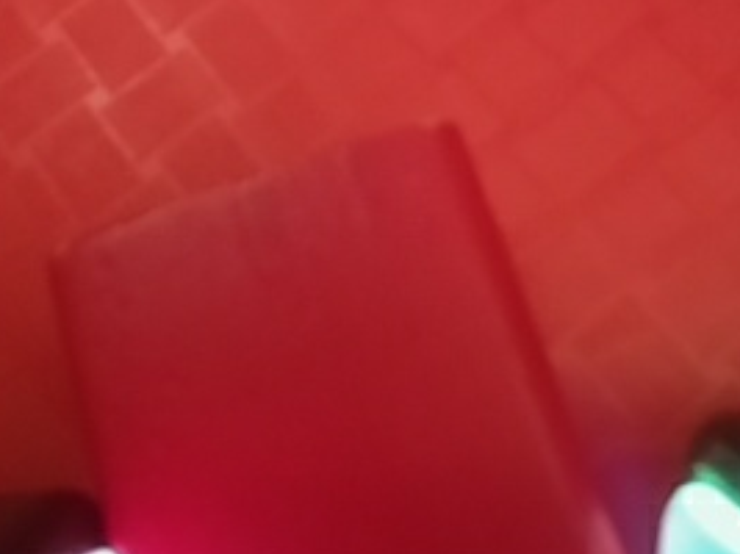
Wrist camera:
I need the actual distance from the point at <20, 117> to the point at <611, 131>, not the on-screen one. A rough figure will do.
They're about 5 cm apart.
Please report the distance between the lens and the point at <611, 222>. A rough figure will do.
Close to 7 cm.
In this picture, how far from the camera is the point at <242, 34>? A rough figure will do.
Around 8 cm.
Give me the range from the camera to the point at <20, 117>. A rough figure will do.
Roughly 8 cm.
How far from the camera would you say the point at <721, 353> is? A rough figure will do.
I'd say 7 cm.
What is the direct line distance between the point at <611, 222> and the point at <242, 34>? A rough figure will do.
Roughly 3 cm in a straight line.
